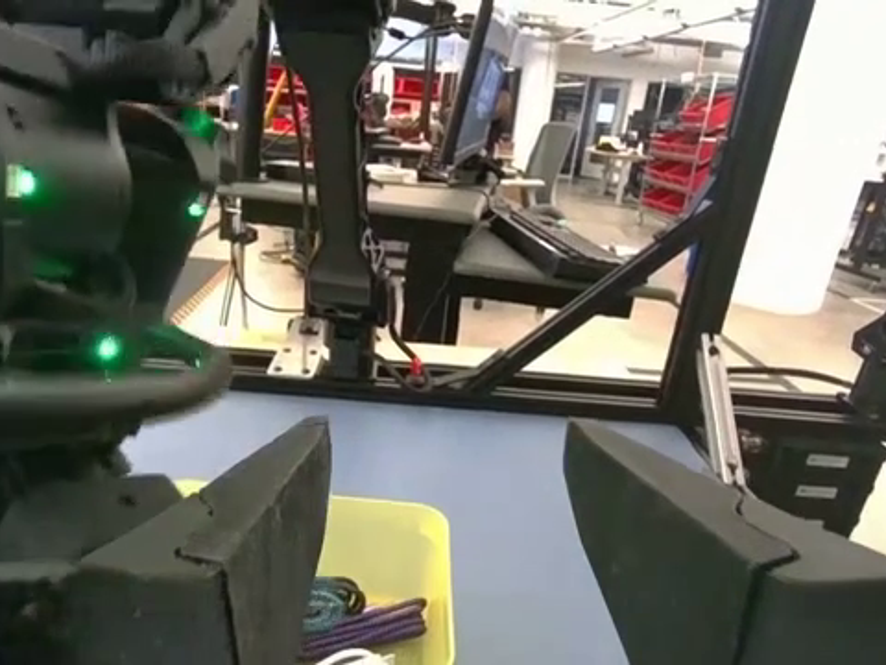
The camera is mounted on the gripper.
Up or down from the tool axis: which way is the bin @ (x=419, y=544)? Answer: Down.
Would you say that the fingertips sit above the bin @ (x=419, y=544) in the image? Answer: Yes.
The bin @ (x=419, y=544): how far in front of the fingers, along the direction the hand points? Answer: Approximately 21.3 centimetres.
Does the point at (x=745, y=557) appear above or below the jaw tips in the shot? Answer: Below.
